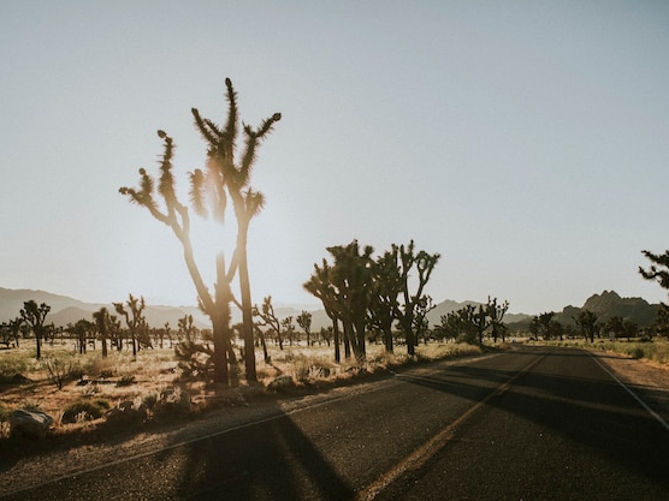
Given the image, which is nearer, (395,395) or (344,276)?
(395,395)

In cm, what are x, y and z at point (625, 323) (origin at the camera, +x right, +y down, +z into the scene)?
(6309, 1608, 8131)

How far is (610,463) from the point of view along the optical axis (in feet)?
17.7

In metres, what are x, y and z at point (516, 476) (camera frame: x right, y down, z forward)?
(2.37, 2.95, 4.83)

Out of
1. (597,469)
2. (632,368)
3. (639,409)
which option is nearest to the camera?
(597,469)

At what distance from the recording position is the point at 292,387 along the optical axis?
43.0 ft

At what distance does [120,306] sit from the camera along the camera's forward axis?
48.1m

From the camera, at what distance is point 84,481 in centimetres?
493

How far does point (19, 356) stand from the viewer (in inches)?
1439

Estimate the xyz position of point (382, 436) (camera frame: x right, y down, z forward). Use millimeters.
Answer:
(854, 3393, 6658)

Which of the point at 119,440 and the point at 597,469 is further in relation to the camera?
the point at 119,440

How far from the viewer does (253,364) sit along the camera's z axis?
15.9 m

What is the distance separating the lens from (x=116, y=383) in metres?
18.6

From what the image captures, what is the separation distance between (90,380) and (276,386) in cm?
1293

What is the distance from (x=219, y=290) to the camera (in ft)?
53.5

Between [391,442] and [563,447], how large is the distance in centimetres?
280

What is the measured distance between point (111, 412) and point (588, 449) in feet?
31.4

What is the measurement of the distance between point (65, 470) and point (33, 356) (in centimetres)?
4251

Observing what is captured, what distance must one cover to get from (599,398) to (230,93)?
16393 millimetres

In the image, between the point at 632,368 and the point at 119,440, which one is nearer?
the point at 119,440

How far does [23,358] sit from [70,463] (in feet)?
118

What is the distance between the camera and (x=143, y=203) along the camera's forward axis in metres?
14.6

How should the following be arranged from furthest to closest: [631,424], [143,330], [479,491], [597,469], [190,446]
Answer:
1. [143,330]
2. [631,424]
3. [190,446]
4. [597,469]
5. [479,491]
